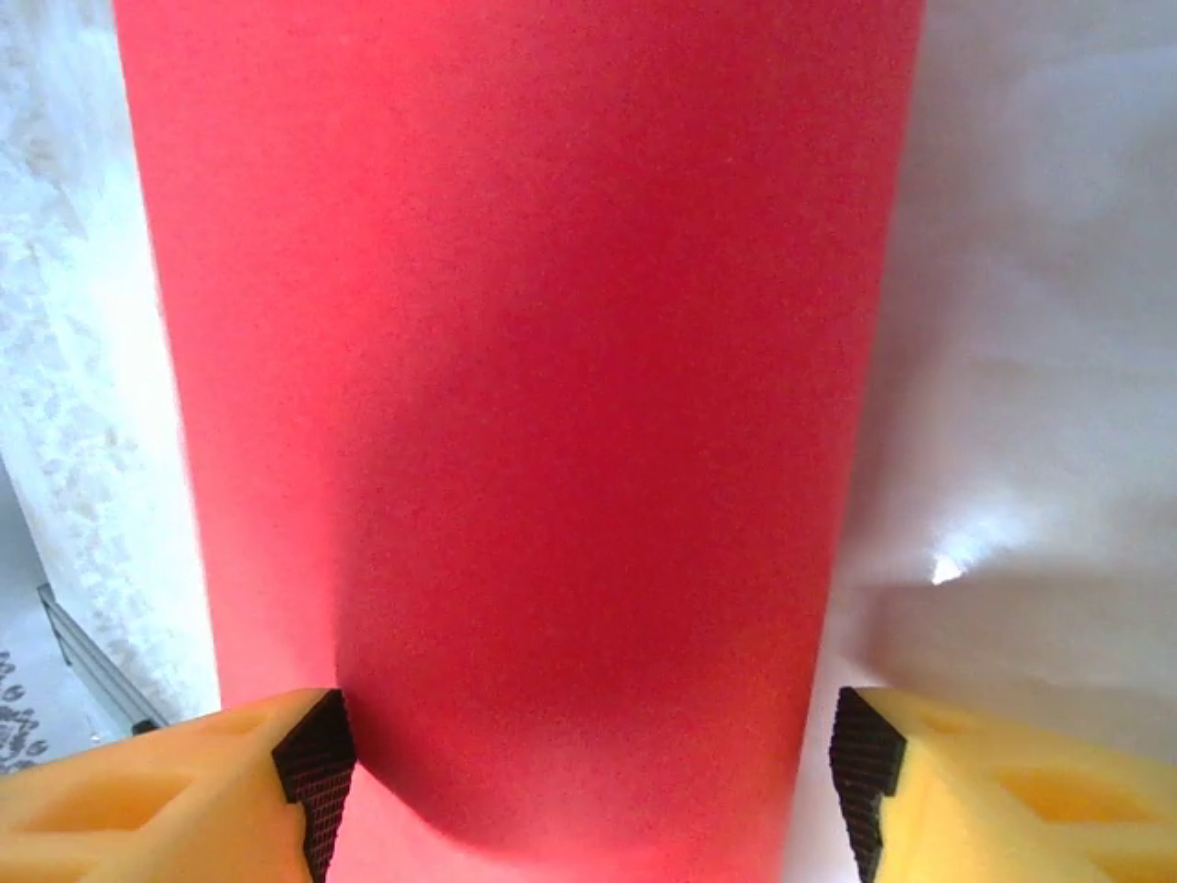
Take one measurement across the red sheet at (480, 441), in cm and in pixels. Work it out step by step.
Actual size ≈ 8.4 cm
Edges: (188, 441), (850, 441)
Size in pixels = 850 - 188 = 662 px
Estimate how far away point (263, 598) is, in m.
0.096
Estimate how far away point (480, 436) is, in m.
0.076
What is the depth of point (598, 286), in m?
0.069
